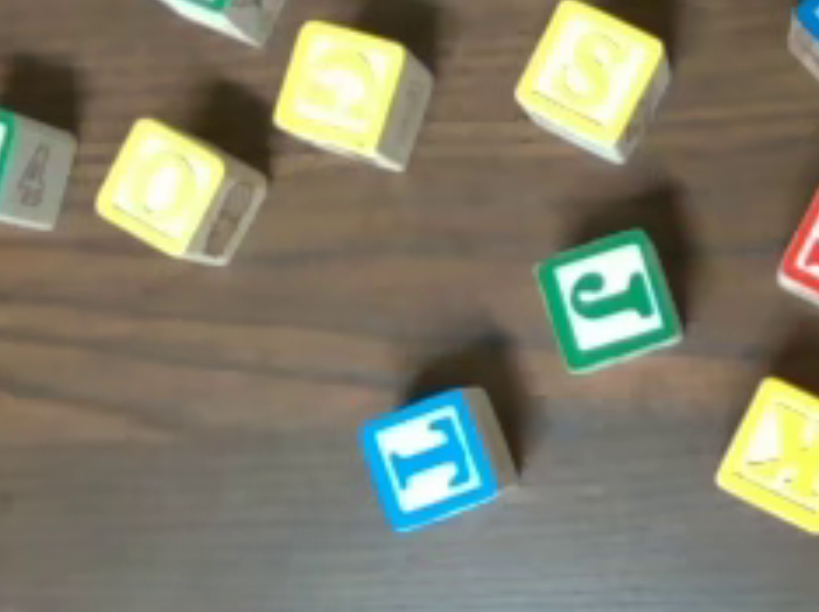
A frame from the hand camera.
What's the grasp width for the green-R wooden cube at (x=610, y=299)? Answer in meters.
about 0.031 m
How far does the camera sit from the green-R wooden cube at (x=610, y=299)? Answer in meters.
about 0.290 m
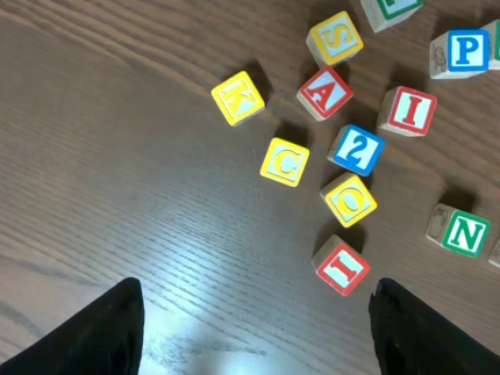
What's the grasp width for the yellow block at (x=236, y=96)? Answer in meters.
about 0.030 m
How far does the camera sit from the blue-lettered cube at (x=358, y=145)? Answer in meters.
about 0.276 m
